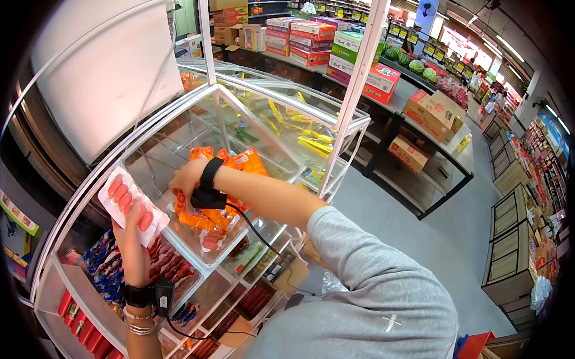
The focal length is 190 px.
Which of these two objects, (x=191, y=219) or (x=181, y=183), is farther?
(x=191, y=219)

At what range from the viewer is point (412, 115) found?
113.9 centimetres

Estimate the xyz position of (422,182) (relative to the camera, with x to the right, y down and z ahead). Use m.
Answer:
(1.393, 0.012, 1.621)

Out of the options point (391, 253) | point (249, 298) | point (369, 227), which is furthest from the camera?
point (369, 227)

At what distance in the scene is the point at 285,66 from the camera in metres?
1.753

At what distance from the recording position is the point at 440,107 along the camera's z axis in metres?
1.106

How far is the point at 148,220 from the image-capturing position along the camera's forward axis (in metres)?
0.234

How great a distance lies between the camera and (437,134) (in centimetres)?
105.2

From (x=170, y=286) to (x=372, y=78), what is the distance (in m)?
1.511

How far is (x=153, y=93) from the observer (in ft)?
1.190

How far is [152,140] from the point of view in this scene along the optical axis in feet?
1.456

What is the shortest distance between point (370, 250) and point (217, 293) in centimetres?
59.7

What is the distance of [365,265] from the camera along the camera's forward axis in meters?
0.212

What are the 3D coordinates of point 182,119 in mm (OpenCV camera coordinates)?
(-311, -181, 490)

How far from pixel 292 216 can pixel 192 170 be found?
0.674 ft

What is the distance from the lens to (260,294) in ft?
2.945

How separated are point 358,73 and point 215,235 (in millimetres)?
417

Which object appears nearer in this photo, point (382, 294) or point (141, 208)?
point (382, 294)

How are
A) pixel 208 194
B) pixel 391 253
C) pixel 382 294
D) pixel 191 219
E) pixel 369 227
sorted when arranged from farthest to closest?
pixel 369 227 > pixel 191 219 > pixel 208 194 > pixel 391 253 > pixel 382 294

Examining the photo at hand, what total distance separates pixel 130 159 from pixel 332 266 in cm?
57.1

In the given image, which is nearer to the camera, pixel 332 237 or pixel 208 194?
pixel 332 237

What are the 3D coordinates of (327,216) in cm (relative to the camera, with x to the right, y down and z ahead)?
(6.6, 6.0, 30.7)

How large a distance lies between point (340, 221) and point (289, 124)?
1.163 ft
